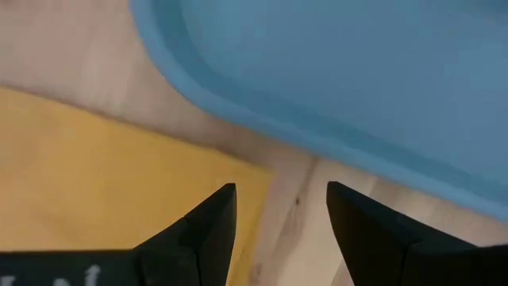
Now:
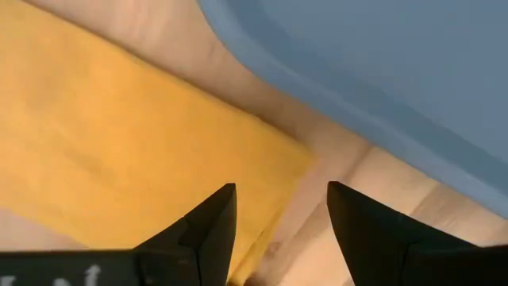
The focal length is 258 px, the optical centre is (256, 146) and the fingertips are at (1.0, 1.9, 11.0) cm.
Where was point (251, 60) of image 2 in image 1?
[206, 104]
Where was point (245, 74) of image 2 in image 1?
[204, 117]
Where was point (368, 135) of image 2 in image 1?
[320, 150]
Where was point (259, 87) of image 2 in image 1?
[217, 126]
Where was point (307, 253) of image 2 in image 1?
[287, 271]
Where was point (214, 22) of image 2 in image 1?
[172, 80]
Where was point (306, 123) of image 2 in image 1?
[261, 150]
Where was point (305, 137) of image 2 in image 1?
[263, 162]
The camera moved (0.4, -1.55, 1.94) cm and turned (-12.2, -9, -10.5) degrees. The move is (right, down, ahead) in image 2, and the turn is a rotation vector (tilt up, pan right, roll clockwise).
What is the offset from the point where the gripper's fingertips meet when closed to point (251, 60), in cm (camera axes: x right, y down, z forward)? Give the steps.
Same point in image 1: (206, 104)
Lens distortion: small
Without the rotation = (206, 104) rotated by (12.2, 9, 10.5) degrees = (259, 41)
Disparity in y = 41 - 60 = -19 px
Pixels from centre = 41 - 146 = -105 px
Depth = (focal length * move down - pixels from centre * move ahead) / disparity = (258 * (-1.55) - (-105) * 1.94) / (-19) = (-399.9 - (-203.7)) / (-19) = -196.2 / (-19) = 10.3 cm
Right of the camera = (x - centre x) * depth / focal length = (251 - 256) * 10.3 / 258 = -0.2 cm
Down from the camera = (y - centre y) * depth / focal length = (60 - 146) * 10.3 / 258 = -3.4 cm
From the fingertips = (right, down, depth) - fingertips = (-0.2, -3.4, 10.3) - (1.0, 1.9, 11.0) = (-1.2, -5.3, -0.7) cm
Would the fingertips close on that exact spot? no
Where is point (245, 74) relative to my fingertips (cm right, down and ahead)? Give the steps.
Same point in image 1: (204, 117)
Lens distortion: small
Without the rotation = (204, 117) rotated by (12.2, 9, 10.5) degrees = (255, 55)
Disparity in y = 55 - 74 = -19 px
Pixels from centre = 55 - 146 = -91 px
Depth = (focal length * move down - pixels from centre * move ahead) / disparity = (258 * (-1.55) - (-91) * 1.94) / (-19) = (-399.9 - (-176.54)) / (-19) = -223.36 / (-19) = 11.8 cm
Right of the camera = (x - centre x) * depth / focal length = (245 - 256) * 11.8 / 258 = -0.5 cm
Down from the camera = (y - centre y) * depth / focal length = (74 - 146) * 11.8 / 258 = -3.3 cm
From the fingertips = (right, down, depth) - fingertips = (-0.5, -3.3, 11.8) - (1.0, 1.9, 11.0) = (-1.5, -5.2, 0.8) cm
Would the fingertips close on that exact spot? no
